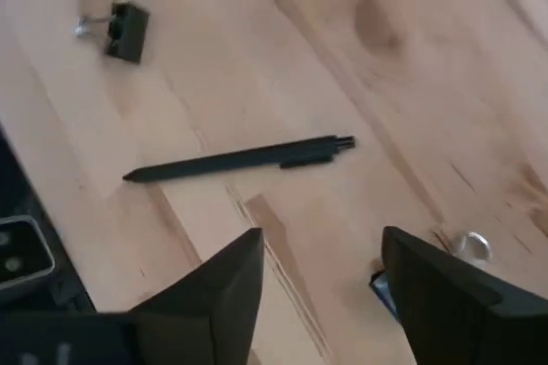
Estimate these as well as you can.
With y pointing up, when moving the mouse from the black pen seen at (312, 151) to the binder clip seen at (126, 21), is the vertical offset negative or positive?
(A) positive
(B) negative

A

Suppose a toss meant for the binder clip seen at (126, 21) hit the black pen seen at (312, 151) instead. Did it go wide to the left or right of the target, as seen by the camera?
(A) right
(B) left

A

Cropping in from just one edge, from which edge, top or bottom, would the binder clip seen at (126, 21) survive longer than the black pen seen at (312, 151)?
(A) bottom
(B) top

A

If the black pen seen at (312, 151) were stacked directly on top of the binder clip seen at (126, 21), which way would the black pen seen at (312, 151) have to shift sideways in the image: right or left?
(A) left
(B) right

A

